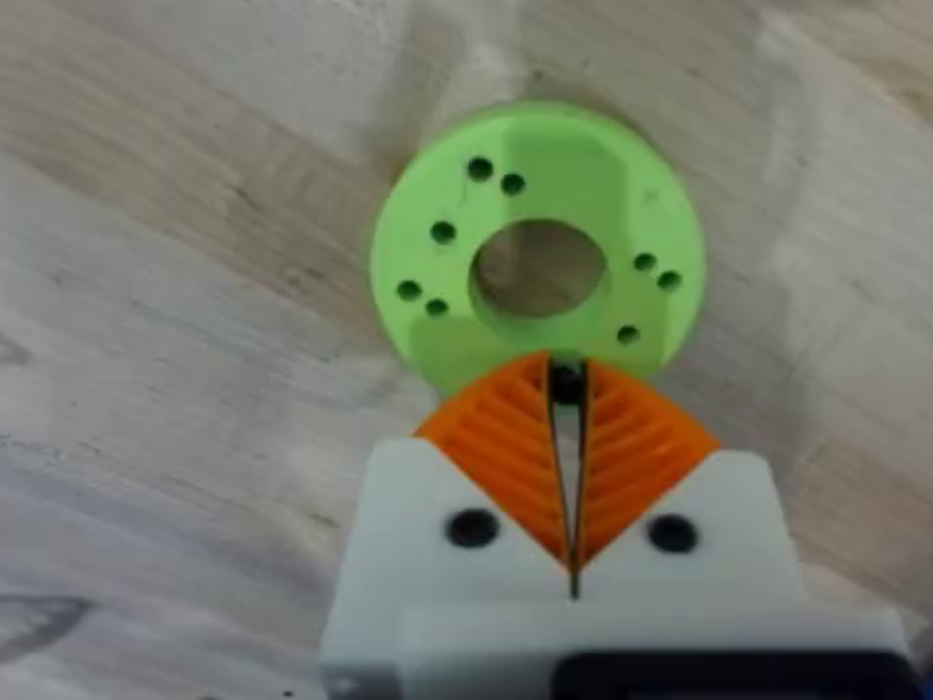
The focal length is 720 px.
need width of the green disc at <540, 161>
8.2 cm
